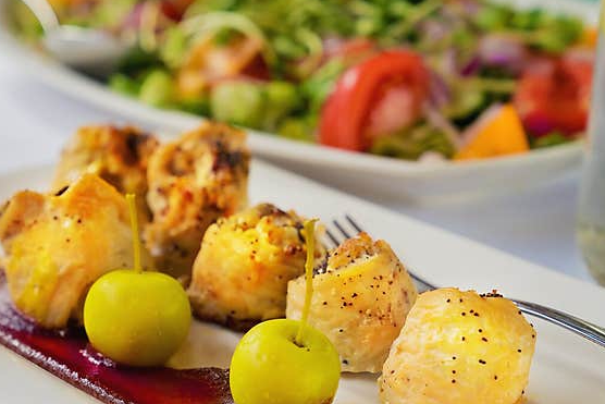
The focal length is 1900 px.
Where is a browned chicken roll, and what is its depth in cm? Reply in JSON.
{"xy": [194, 192], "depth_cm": 59.1}
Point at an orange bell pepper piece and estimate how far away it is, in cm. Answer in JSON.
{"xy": [496, 137], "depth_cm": 73.9}
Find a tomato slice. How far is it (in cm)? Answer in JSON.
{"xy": [373, 99], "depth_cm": 74.6}
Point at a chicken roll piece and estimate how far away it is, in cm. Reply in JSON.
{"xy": [459, 366], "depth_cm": 49.5}
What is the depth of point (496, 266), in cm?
57.9
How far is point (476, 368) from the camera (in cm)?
49.4
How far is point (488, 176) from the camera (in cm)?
69.1
